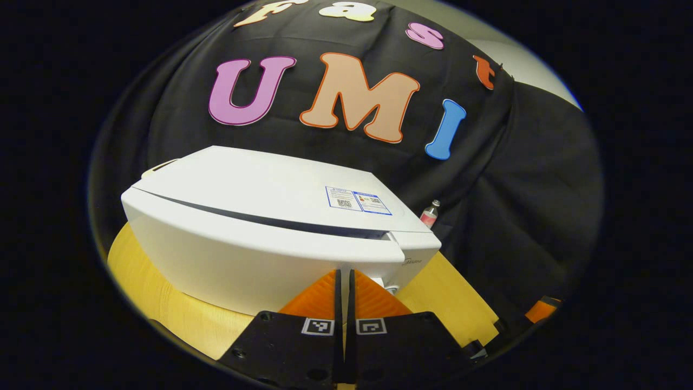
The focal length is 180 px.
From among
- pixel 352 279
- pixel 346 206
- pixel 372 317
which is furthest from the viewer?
pixel 346 206

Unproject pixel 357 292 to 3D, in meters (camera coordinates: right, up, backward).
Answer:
(0.007, -0.074, -0.105)

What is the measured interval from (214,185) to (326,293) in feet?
0.553

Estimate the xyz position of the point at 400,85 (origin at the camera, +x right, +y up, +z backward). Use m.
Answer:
(0.180, 0.437, -0.449)

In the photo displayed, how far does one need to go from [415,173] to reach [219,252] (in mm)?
671

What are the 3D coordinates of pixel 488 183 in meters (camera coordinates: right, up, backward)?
(0.679, 0.084, -0.625)

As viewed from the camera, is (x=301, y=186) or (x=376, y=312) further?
(x=301, y=186)

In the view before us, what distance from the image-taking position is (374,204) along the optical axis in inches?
9.13

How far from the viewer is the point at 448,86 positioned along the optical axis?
1.489ft

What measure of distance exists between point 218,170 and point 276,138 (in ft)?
1.185

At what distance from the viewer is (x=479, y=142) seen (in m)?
0.571

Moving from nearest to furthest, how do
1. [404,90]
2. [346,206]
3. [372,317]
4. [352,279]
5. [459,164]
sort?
1. [372,317]
2. [352,279]
3. [346,206]
4. [404,90]
5. [459,164]

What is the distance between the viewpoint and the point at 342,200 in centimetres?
21.3

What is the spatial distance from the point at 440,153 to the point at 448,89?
1.045 feet

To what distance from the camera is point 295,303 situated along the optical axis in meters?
0.088

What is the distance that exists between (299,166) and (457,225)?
2.830ft

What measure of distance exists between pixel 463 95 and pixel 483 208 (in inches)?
23.65

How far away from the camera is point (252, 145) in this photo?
49.0 centimetres

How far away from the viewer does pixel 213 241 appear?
0.338ft

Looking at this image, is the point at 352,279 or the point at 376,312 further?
the point at 352,279

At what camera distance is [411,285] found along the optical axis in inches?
14.62

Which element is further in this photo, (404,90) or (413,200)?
(413,200)

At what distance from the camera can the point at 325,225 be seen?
0.513 feet
